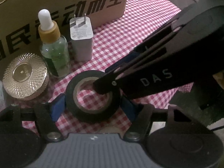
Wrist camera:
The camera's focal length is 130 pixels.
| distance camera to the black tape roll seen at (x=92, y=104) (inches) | 6 |
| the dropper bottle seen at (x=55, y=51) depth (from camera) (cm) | 13 |
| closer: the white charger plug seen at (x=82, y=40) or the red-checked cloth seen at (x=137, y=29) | white charger plug |
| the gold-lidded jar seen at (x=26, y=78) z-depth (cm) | 12 |
